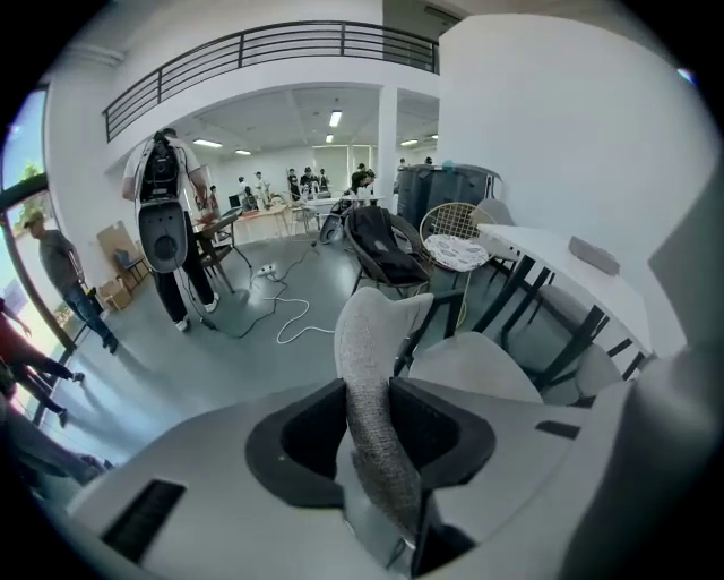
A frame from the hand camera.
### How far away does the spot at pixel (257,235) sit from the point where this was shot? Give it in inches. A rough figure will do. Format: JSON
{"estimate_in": 105}

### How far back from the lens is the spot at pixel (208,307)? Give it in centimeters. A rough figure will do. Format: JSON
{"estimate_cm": 120}

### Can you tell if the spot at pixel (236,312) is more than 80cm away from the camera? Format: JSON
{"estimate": true}

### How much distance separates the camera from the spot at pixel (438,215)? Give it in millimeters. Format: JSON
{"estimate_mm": 1560}

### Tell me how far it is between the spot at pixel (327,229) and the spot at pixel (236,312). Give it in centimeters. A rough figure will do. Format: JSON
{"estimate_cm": 159}

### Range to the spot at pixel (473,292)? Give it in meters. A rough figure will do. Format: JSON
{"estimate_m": 1.41}

